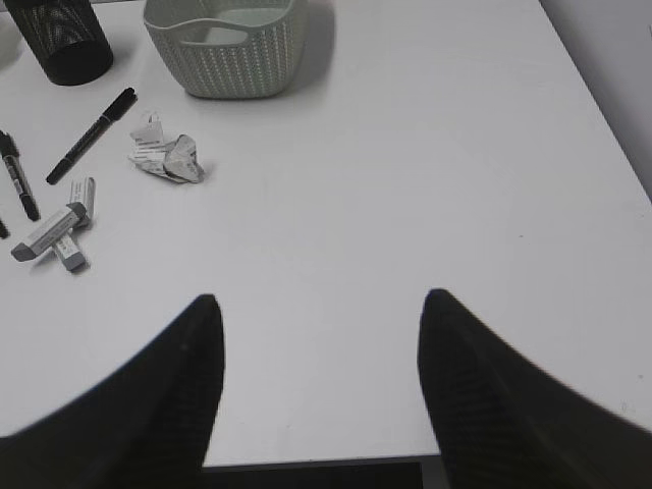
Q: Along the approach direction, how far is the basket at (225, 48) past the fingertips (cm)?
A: 40.0 cm
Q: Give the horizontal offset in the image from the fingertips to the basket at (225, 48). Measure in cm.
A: 8.4 cm left
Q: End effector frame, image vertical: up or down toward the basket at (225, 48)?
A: Up
